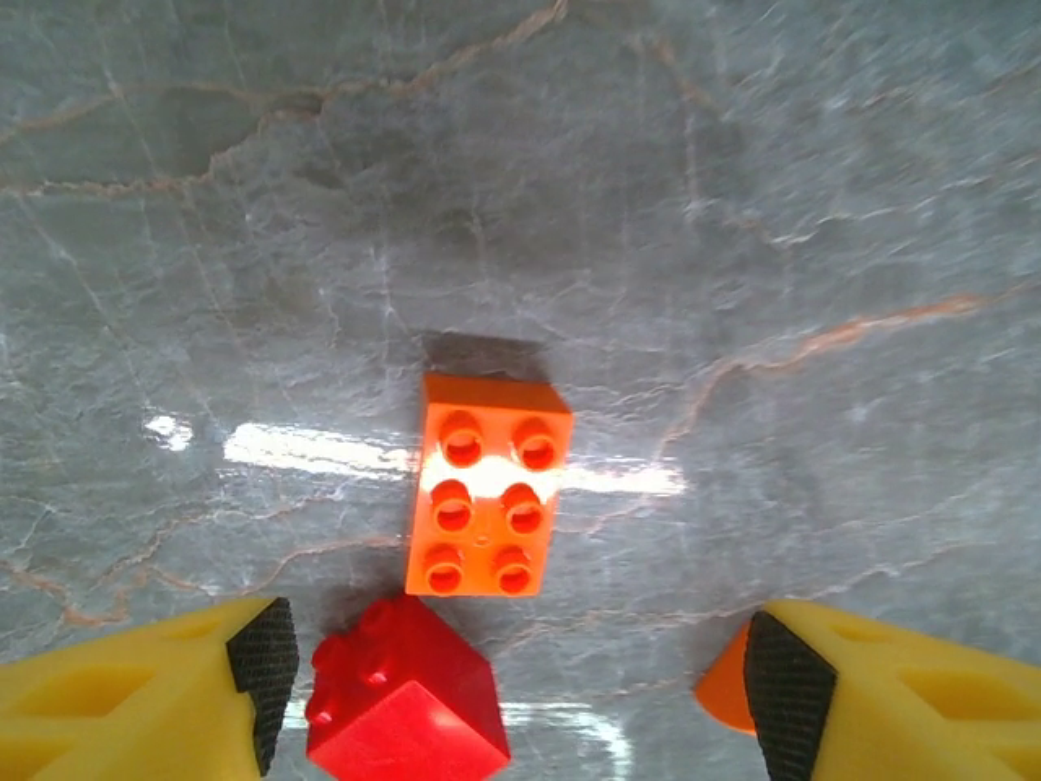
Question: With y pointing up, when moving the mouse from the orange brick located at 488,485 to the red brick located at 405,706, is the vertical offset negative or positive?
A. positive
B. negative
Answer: B

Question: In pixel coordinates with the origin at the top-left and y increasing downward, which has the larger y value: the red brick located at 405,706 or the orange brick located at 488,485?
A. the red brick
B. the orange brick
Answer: A

